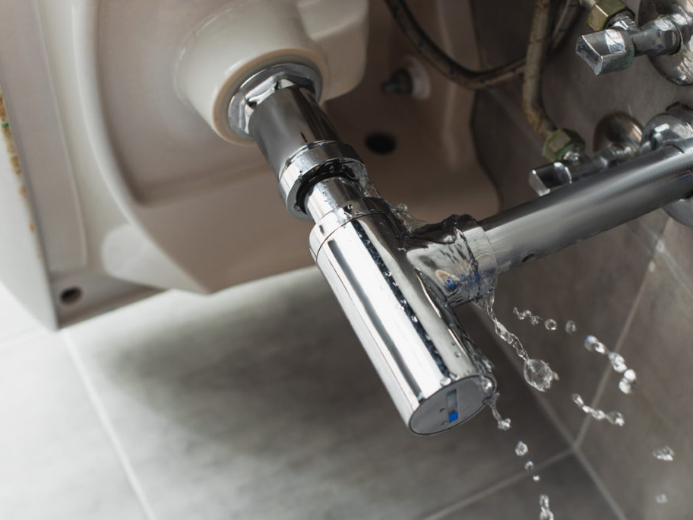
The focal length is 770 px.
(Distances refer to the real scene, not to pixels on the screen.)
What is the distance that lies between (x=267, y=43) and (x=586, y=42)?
19 centimetres

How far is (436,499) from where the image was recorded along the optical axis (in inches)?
30.3

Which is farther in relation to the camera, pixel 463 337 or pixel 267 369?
pixel 267 369

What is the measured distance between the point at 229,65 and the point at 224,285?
259 millimetres

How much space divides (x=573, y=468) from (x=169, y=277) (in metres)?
0.45

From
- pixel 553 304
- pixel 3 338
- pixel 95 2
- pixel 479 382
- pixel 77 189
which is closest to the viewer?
pixel 479 382

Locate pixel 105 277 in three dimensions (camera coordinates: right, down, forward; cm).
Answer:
(-22, 2, 70)

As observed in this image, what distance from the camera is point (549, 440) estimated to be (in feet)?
2.65

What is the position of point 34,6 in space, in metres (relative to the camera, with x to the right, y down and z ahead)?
(-0.19, -0.16, 0.48)

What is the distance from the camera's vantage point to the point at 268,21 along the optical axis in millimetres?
489

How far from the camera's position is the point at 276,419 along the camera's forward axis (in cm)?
82

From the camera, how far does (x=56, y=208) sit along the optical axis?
0.61m

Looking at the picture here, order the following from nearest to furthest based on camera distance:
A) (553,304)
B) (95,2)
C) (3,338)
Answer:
(95,2) < (553,304) < (3,338)

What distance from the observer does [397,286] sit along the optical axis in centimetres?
40

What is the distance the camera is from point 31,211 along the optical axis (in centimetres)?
59

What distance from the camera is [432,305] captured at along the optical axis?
1.31 ft

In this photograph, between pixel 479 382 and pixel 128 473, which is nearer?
pixel 479 382

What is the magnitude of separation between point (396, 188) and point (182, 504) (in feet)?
1.23

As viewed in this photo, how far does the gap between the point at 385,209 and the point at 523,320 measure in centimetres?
41

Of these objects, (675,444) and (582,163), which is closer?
(582,163)

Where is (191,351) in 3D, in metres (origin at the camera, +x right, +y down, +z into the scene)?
(-0.18, 0.10, 0.87)

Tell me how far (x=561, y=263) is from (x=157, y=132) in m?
0.37

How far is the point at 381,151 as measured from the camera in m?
0.76
